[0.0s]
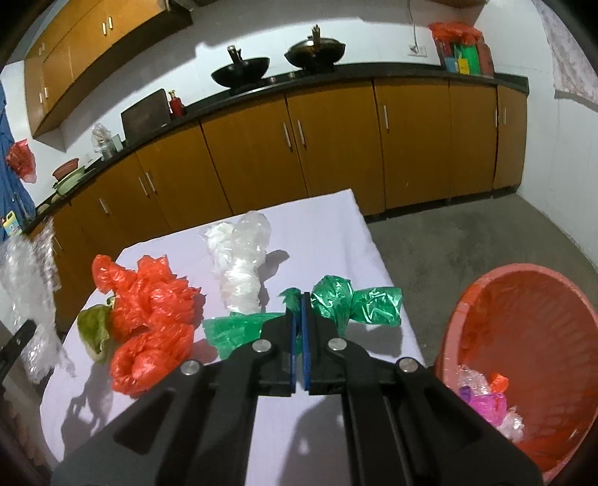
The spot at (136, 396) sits 16.8 cm from the camera.
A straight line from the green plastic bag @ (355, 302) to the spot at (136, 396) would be 25.9 cm long.
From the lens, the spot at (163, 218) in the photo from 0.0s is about 109.0 cm away.
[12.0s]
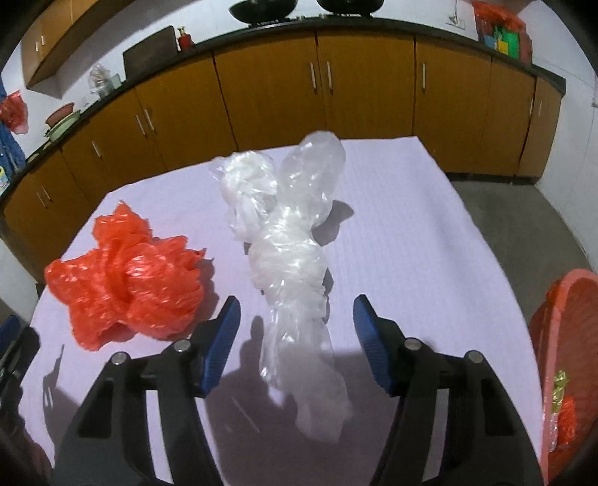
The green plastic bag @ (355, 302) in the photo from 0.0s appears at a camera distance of 14.3 cm.
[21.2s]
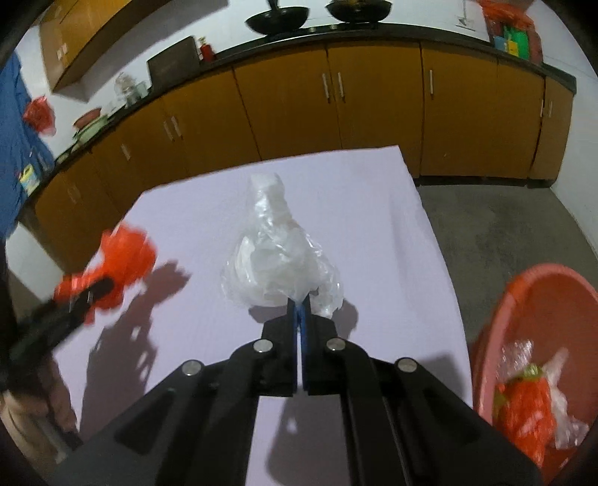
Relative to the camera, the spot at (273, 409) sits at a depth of 13.7 cm.
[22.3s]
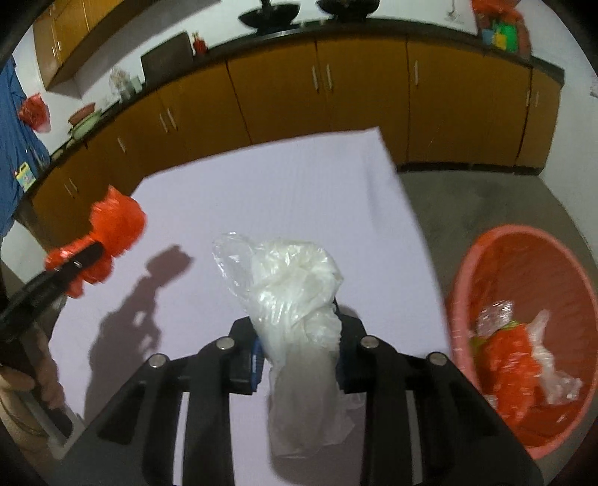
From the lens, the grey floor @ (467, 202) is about 87.5 cm away.
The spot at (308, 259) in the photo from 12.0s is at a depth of 13.4 cm.
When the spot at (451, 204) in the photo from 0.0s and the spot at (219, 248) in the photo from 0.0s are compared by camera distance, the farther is the spot at (451, 204) in the photo from 0.0s.
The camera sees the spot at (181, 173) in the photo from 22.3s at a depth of 45.1 cm.
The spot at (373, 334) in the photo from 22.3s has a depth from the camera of 16.1 cm.
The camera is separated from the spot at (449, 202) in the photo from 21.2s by 92.7 cm.
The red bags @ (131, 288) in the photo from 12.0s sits 11.8 cm from the camera.
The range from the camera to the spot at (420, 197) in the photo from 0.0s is 108.8 cm.
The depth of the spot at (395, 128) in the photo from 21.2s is 83.0 cm.
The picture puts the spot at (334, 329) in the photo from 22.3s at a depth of 8.3 cm.
